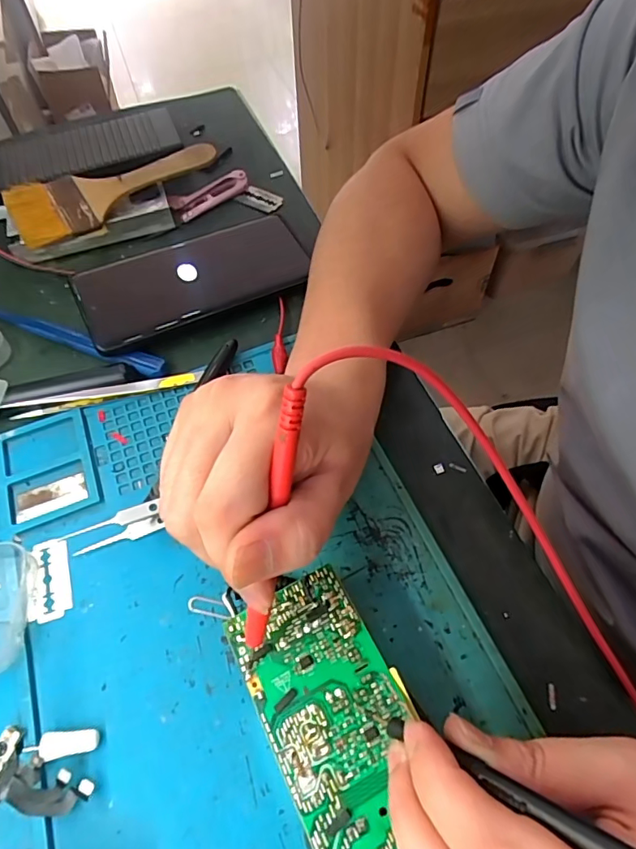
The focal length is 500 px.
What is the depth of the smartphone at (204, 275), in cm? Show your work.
Opposite edges: (82, 316), (299, 244)
Physical size across the view: about 16.3 cm
Size in the image = sqrt((299 - 82)^2 + (316 - 244)^2) = 229 px
Distance from the camera = focal length * physical size / size in the image = 500 * 16.3 / 229 = 35.6 cm
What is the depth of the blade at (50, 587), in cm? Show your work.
Opposite edges: (50, 540), (50, 622)
Physical size across the view: about 4.3 cm
Size in the image = 622 - 540 = 82 px
Distance from the camera = focal length * physical size / size in the image = 500 * 4.3 / 82 = 26.2 cm
